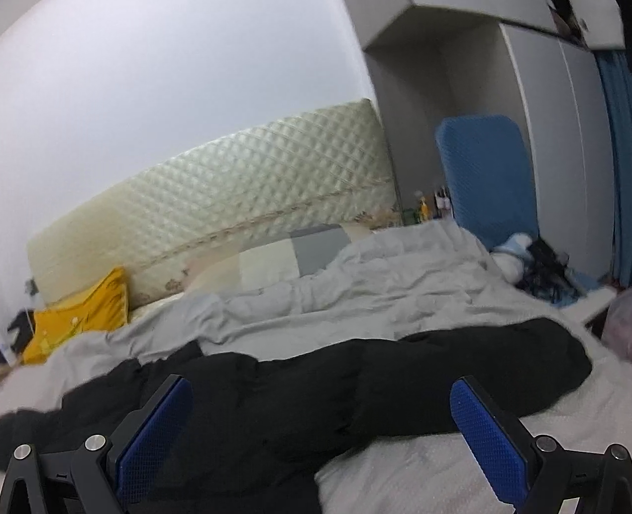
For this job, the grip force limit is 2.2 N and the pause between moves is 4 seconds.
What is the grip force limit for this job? The grip force limit is 2.2 N.
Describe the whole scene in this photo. A bedroom is seen from the side of an unmade bed with a cream quilted headboard and crumpled pale grey bedding. A long bundle of black fabric lies across the front of the bed, and a yellow cushion rests on the left. A blue chair and tall pale cabinets stand on the right.
What's the 3D distance the crumpled grey duvet located at (372, 286) to the blue chair located at (486, 176), in centimeters? Just the number. 53
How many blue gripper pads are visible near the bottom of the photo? There are two blue gripper pads.
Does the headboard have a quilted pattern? Yes, the headboard has a quilted pattern.
depth from camera for the crumpled grey duvet located at (372, 286)
(Unit: centimeters) Just the number. 68
Find the depth of point (251, 239). (Unit: centimeters) Just the number. 116
I want to know how far the blue chair located at (486, 176) is from the camera. (Unit: centimeters) Just the number. 81
